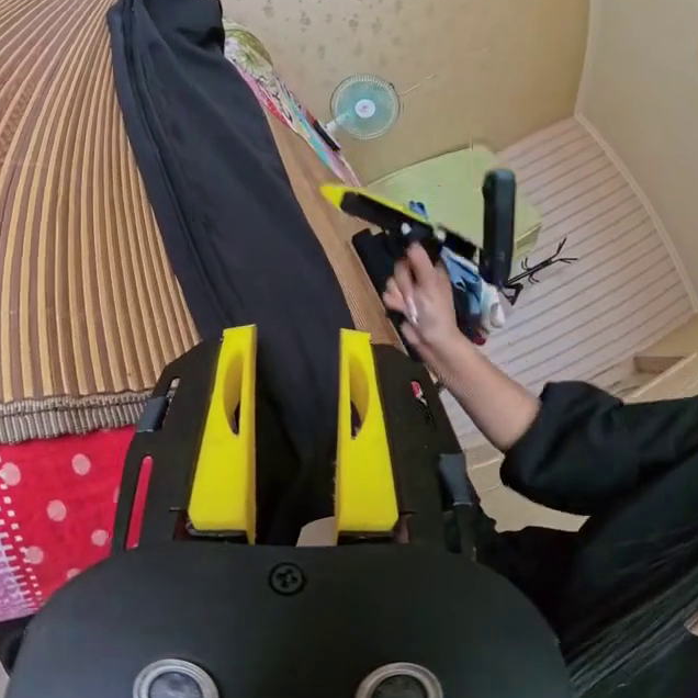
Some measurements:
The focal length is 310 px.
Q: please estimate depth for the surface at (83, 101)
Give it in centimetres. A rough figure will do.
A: 14 cm from the camera.
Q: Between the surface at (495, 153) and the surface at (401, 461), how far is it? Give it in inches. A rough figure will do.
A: Just about 129 in.
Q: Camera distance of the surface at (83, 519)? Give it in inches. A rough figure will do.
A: Estimated at 3 in.
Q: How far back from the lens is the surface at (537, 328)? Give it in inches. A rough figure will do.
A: Close to 93 in.
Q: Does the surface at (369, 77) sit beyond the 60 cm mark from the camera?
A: yes
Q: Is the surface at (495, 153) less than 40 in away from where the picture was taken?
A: no
